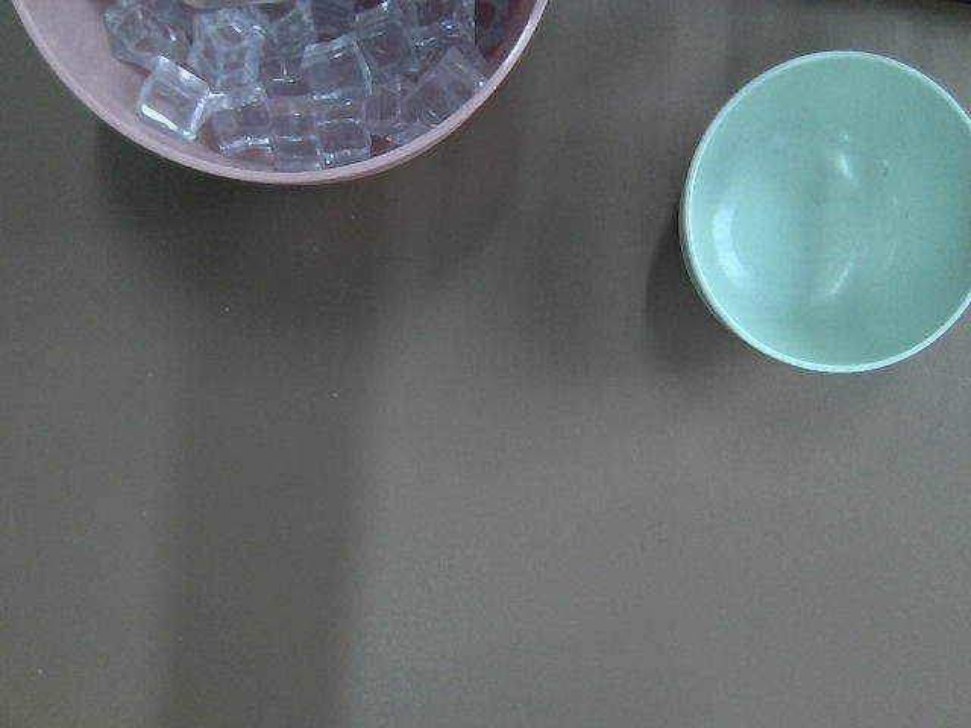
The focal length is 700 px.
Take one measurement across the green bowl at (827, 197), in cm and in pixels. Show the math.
Actual size ≈ 13.4 cm
Opposite edges: (825, 53), (825, 370)
Size in the image = 370 - 53 = 317 px
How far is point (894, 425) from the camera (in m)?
0.36
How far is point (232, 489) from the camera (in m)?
0.34
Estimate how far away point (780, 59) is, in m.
0.35
